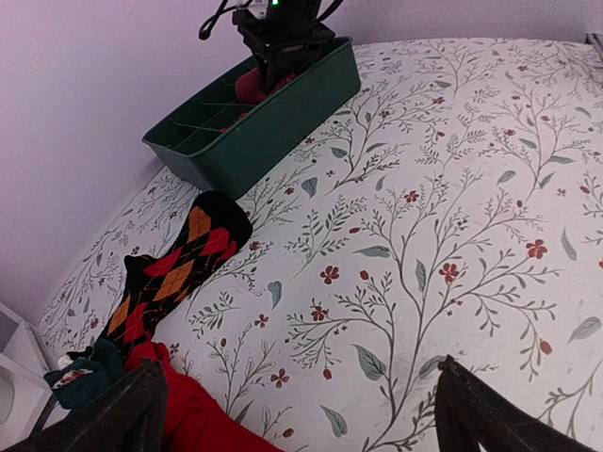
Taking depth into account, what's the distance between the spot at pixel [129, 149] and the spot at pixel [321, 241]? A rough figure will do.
0.44 m

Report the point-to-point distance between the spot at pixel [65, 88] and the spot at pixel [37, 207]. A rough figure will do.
0.21 m

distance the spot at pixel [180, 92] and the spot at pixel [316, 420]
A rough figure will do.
0.62 m

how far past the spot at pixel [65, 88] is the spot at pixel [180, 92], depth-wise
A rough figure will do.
0.18 m

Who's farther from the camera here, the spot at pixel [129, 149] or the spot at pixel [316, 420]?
The spot at pixel [129, 149]

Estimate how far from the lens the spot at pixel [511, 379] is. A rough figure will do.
0.15 m

